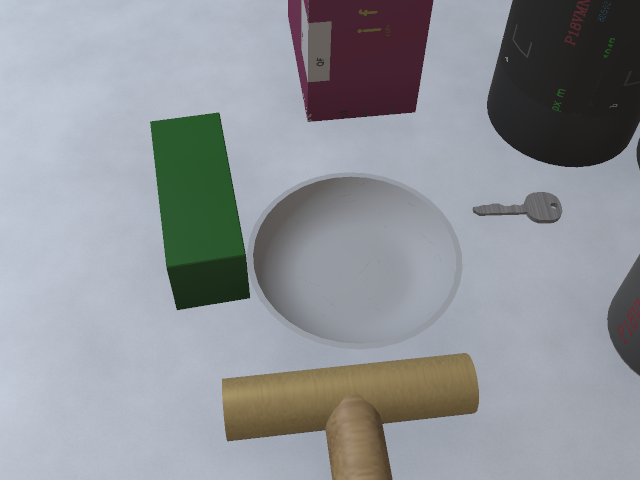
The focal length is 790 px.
| depth separation the hammer at 350,405 to the bowl at 354,260 | 0.070 m. |
| relative depth the surface at 396,45 wrt the surface at 414,381 | 0.088 m. |
| distance camera to the key at 530,208 | 0.427 m. |
| closer: the block at 198,212 or the surface at 230,148 | The block at 198,212. |
| straight-line distance the key at 530,208 to the surface at 414,381 | 0.138 m. |
| sensor-to-surface at 526,364 distance | 0.375 m. |
| the surface at 94,329 depth | 0.382 m. |
